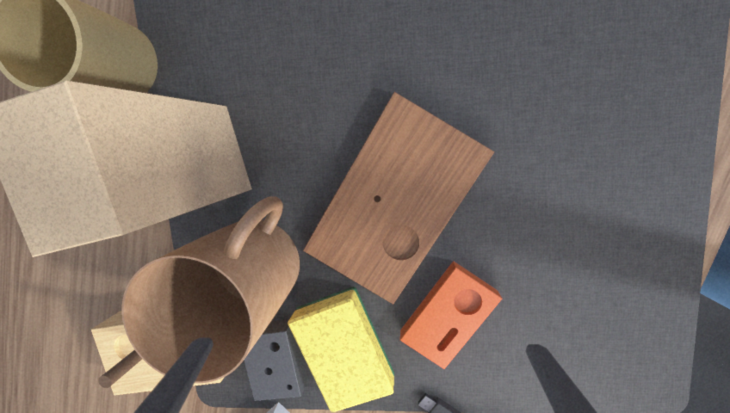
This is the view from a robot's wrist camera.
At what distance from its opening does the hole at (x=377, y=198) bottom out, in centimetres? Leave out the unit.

0.6

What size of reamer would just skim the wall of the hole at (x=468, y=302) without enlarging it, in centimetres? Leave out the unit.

2.3

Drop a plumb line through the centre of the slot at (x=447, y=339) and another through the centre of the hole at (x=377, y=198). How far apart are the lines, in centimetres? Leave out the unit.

13.2

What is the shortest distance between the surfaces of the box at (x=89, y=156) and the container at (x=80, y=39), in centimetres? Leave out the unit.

3.0

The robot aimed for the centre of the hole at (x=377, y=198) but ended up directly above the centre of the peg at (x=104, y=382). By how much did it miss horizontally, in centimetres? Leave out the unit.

21.9

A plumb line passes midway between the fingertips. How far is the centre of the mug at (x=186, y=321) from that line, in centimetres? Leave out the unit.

13.4

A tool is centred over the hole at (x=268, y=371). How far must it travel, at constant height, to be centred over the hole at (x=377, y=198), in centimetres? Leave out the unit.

18.1

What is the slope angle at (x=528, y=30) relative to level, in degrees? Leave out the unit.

0

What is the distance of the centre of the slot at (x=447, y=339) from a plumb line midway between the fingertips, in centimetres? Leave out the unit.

12.2

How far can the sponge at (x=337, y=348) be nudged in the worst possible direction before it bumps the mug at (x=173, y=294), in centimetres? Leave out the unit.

1.5

